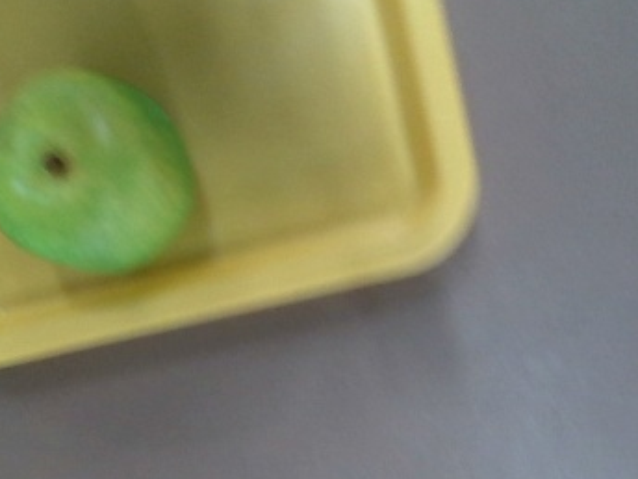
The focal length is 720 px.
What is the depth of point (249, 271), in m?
0.304
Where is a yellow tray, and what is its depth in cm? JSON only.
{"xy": [279, 19], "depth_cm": 31.5}
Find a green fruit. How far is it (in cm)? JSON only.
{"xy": [86, 164], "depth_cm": 26.0}
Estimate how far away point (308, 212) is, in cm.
32.1
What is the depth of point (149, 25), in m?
0.321
